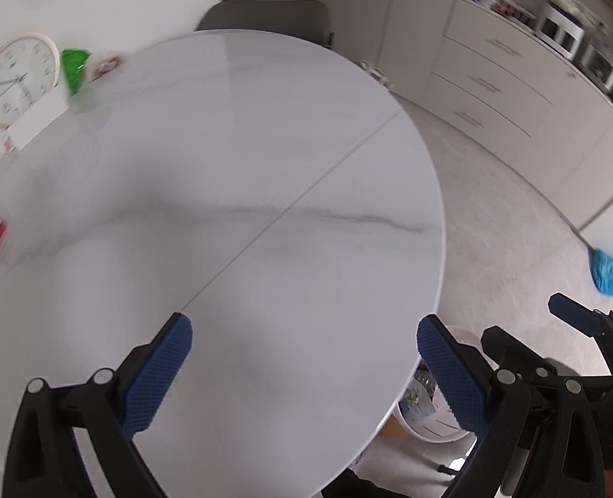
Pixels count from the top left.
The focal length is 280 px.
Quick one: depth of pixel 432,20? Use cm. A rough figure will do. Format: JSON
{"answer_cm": 115}
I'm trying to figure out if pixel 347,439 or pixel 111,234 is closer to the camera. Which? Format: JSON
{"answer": "pixel 347,439"}
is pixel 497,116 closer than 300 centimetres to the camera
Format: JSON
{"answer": true}
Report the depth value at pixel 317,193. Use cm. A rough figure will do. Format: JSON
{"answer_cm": 37}
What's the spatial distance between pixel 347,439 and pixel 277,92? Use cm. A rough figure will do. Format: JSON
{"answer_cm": 56}
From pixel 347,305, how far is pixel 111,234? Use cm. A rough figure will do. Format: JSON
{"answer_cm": 32}
